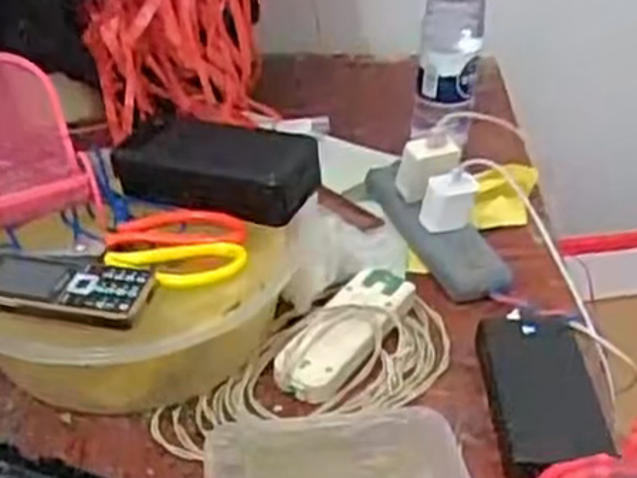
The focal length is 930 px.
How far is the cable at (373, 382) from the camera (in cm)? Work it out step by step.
Opposite edges: (147, 420), (450, 336)
Actual size ≈ 24.4 cm
Apparent size = √((450 - 147)² + (420 - 336)²) = 314 px
Distance = focal length × actual size / apparent size = 930 × 24.4 / 314 = 72.3 cm
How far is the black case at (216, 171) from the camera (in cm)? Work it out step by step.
Opposite edges: (112, 149), (321, 185)
Actual size ≈ 17.1 cm
Apparent size = √((321 - 112)² + (185 - 149)²) = 212 px
Distance = focal length × actual size / apparent size = 930 × 17.1 / 212 = 75.0 cm
